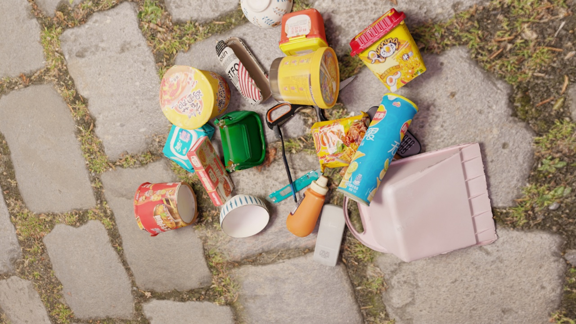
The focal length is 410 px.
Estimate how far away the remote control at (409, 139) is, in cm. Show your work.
Edge pixels: (376, 106), (413, 155)
Real span across the view ≈ 12.8 cm
Span in the image = sqrt((413 - 376)^2 + (155 - 106)^2) = 61 px
Depth = focal length * real span / span in the image = 410 * 12.8 / 61 = 86.0 cm
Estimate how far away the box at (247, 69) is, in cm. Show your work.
Edge pixels: (222, 40), (264, 101)
Real span across the view ≈ 16.6 cm
Span in the image = sqrt((264 - 222)^2 + (101 - 40)^2) = 74 px
Depth = focal length * real span / span in the image = 410 * 16.6 / 74 = 92.0 cm
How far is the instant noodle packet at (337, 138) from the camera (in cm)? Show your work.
Edge pixels: (311, 133), (369, 120)
Real span across the view ≈ 12.5 cm
Span in the image = sqrt((369 - 311)^2 + (133 - 120)^2) = 59 px
Depth = focal length * real span / span in the image = 410 * 12.5 / 59 = 86.9 cm
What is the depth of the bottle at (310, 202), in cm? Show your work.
Edge pixels: (324, 175), (294, 235)
Real span across the view ≈ 15.1 cm
Span in the image = sqrt((324 - 294)^2 + (235 - 175)^2) = 67 px
Depth = focal length * real span / span in the image = 410 * 15.1 / 67 = 92.4 cm
